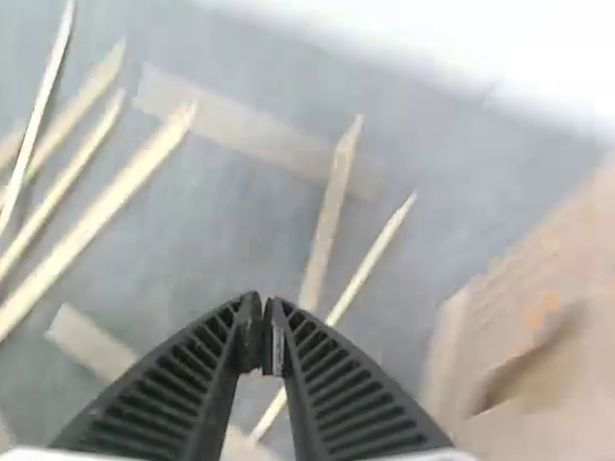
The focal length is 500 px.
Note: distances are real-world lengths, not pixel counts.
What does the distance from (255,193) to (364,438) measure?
0.984 ft

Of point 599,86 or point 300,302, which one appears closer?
point 300,302

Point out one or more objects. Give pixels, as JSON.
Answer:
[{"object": "basket", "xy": [559, 344]}]

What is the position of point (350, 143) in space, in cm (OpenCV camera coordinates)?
(3.6, -7.3, 42.2)

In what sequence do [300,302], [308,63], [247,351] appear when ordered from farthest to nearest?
[308,63]
[300,302]
[247,351]

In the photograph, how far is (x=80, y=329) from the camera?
0.300 meters

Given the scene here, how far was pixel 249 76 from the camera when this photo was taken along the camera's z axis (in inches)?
17.41

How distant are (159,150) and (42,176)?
8.3cm

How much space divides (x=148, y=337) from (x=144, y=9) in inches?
12.55

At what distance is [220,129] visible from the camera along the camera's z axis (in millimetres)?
403

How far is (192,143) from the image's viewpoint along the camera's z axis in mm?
389

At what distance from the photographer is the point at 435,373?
1.042 ft

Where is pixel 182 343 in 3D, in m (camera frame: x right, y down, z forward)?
(-0.026, 0.024, 0.106)

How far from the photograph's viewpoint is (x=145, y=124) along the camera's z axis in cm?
39.1

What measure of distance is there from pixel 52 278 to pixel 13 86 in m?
0.172

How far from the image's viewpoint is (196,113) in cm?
40.6

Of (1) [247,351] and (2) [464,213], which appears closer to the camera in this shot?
(1) [247,351]

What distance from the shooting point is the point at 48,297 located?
1.014 ft
